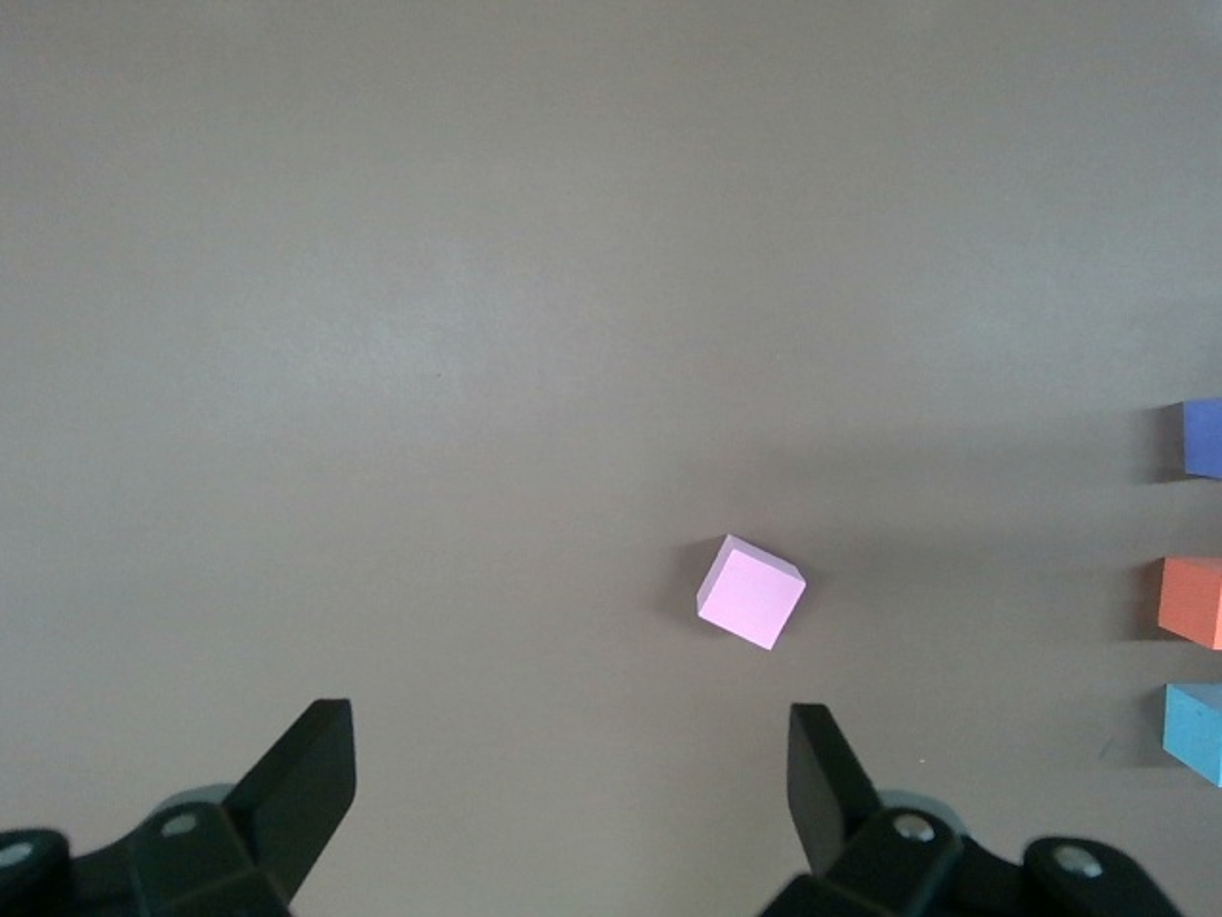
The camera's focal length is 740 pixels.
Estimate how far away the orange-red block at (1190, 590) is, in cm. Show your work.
Actual span ≈ 6.3 cm
Endpoints: (1190, 558), (1190, 639)
Span in pixels = 639 − 558 = 81 px
Depth = focal length × actual span / span in pixels = 740 × 6.3 / 81 = 57.6 cm
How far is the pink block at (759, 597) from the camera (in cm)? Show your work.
Actual span ≈ 7.0 cm
Endpoints: (708, 572), (790, 613)
Span in pixels = √((790 − 708)² + (613 − 572)²) = 92 px
Depth = focal length × actual span / span in pixels = 740 × 7.0 / 92 = 56.3 cm
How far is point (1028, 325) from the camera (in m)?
0.599
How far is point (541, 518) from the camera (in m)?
0.632
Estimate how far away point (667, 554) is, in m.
0.630
